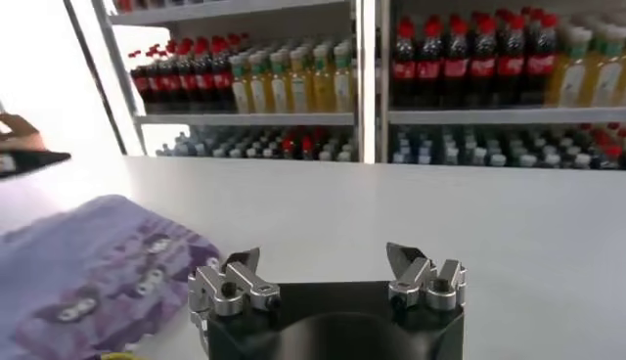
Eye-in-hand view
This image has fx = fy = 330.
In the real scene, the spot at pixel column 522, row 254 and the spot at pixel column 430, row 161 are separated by 82.0 cm, point to point.
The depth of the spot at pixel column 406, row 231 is 37.9 cm.
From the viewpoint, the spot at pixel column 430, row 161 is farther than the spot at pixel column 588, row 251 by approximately 79.2 cm.
